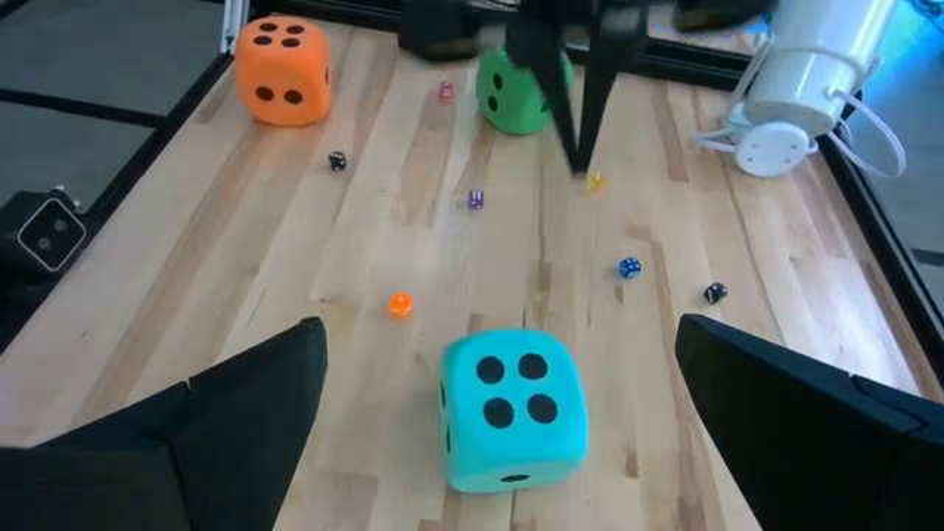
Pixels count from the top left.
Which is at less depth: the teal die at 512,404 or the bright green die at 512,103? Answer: The teal die is the nearer one.
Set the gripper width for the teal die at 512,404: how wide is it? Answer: Something like 0.081 m.
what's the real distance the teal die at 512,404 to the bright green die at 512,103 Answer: Straight line: 0.345 m.
